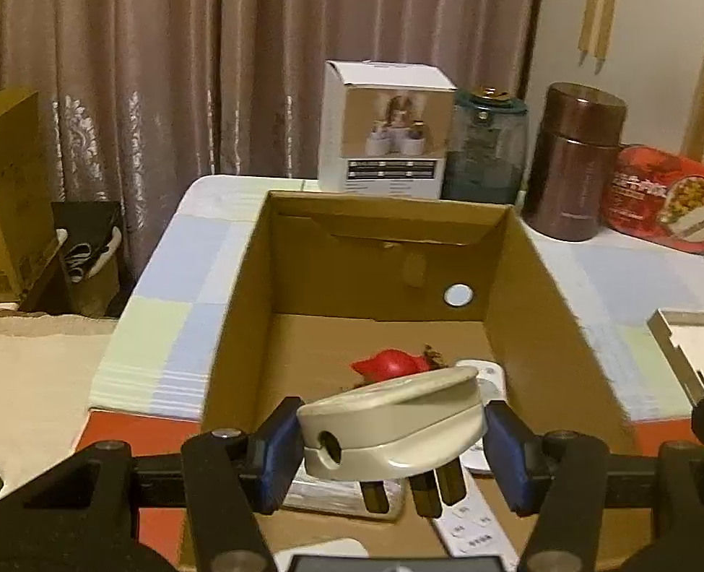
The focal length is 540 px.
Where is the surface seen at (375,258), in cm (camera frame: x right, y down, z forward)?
(2.1, -2.4, 47.9)

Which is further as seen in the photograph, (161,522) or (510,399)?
(510,399)

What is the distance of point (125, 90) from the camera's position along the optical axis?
1.46m

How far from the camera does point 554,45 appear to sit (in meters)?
1.24

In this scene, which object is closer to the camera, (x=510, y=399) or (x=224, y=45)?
(x=510, y=399)

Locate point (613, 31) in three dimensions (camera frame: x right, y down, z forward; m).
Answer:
(0.532, -0.531, 0.933)

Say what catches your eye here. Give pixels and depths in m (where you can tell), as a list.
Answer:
- white carton (385, 138): 0.606 m
- red tin (672, 197): 0.661 m
- open cardboard box (545, 282): 0.370 m
- beige three-pin plug (389, 430): 0.125 m
- glass jar (484, 146)
- brown canister (581, 159): 0.625 m

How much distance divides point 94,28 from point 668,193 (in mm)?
1538

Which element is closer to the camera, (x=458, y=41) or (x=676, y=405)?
(x=676, y=405)

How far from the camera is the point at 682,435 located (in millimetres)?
401

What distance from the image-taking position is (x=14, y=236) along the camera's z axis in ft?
3.19

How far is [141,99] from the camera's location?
1.48 m

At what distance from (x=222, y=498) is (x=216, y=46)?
5.055 feet

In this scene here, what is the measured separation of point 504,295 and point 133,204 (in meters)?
1.51

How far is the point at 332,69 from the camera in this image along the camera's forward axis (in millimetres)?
618

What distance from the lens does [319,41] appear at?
143.3 cm

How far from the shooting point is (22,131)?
3.127ft

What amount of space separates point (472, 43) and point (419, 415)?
1.56m
